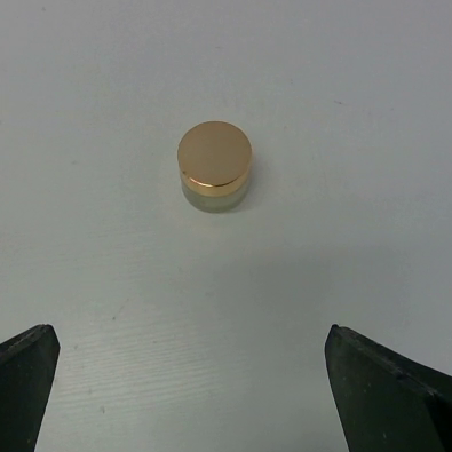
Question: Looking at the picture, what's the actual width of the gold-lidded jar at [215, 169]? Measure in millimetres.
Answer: 53 millimetres

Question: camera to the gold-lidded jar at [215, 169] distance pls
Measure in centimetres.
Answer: 32.4 centimetres

